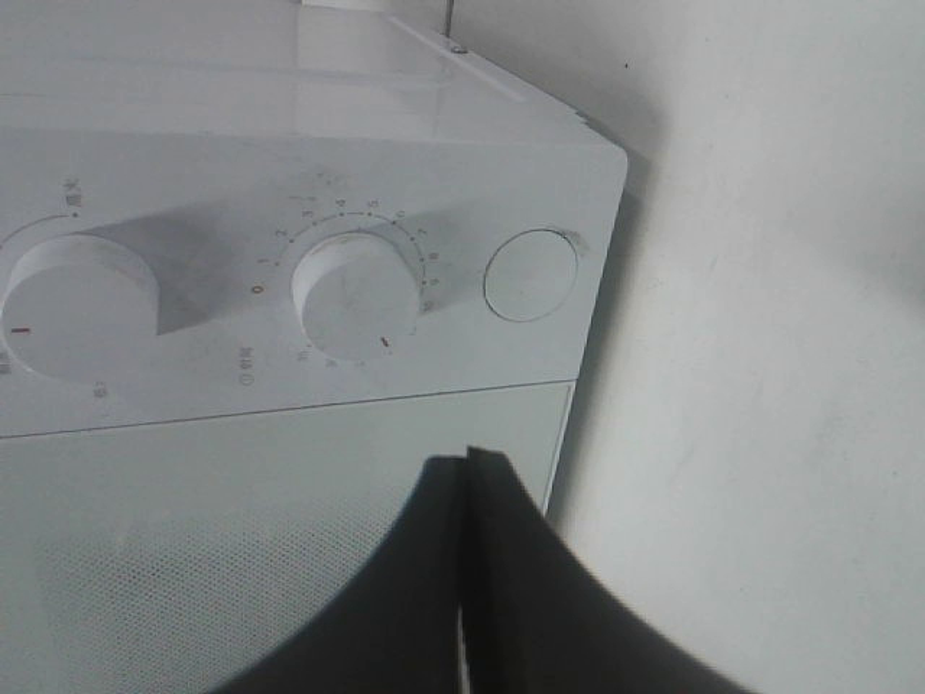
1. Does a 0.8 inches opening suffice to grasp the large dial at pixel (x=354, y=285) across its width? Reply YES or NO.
NO
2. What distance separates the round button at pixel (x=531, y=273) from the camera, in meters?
0.250 meters, roughly.
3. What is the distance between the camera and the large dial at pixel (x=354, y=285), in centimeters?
It's about 21.1 centimeters away.
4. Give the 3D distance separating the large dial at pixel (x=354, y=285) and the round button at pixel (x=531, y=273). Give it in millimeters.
That's roughly 68 millimeters.
